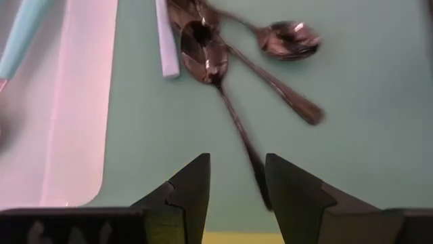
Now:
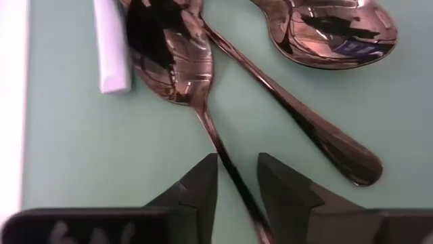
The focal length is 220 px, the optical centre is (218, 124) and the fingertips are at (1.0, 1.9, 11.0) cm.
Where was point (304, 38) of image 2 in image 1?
[274, 47]
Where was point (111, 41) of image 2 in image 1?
[168, 48]
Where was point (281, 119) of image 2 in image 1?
[267, 92]
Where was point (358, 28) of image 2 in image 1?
[298, 38]
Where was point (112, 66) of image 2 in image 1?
[168, 60]
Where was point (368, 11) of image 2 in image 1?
[300, 30]
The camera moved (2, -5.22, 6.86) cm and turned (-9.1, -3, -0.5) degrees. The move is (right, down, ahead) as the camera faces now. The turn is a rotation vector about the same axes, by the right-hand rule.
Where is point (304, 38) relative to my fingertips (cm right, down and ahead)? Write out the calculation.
In image 1: (274, 47)
Lens distortion: small
Without the rotation = (274, 47) rotated by (9.1, 3, 0.5) degrees = (292, 4)
Shift in y = 4 - 38 = -34 px
Pixels from centre = 4 - 124 = -120 px
Depth = (focal length * move down - pixels from centre * move ahead) / shift = (220 * (-5.22) - (-120) * 6.86) / (-34) = (-1148.4 - (-823.2)) / (-34) = -325.2 / (-34) = 9.6 cm
Right of the camera = (x - centre x) * depth / focal length = (304 - 218) * 9.6 / 220 = 3.8 cm
Down from the camera = (y - centre y) * depth / focal length = (38 - 124) * 9.6 / 220 = -3.8 cm
Offset = (right, down, depth) - fingertips = (3.8, -3.8, 9.6) - (1.0, 1.9, 11.0) = (2.8, -5.7, -1.4) cm
Is that point where the fingertips would close? no
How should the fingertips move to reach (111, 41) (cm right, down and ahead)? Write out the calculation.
In image 1: (168, 48)
Lens distortion: small
Without the rotation = (168, 48) rotated by (9.1, 3, 0.5) degrees = (178, 7)
Shift in x = 178 - 111 = 67 px
Pixels from centre = 178 - 218 = -40 px
Depth = (focal length * move right - pixels from centre * move ahead) / shift = (220 * 2 - (-40) * 6.86) / 67 = (440 - (-274.4)) / 67 = 714.4 / 67 = 10.7 cm
Right of the camera = (x - centre x) * depth / focal length = (111 - 218) * 10.7 / 220 = -5.2 cm
Down from the camera = (y - centre y) * depth / focal length = (41 - 124) * 10.7 / 220 = -4.0 cm
Offset = (right, down, depth) - fingertips = (-5.2, -4.0, 10.7) - (1.0, 1.9, 11.0) = (-6.2, -5.9, -0.3) cm
Is that point where the fingertips would close? no
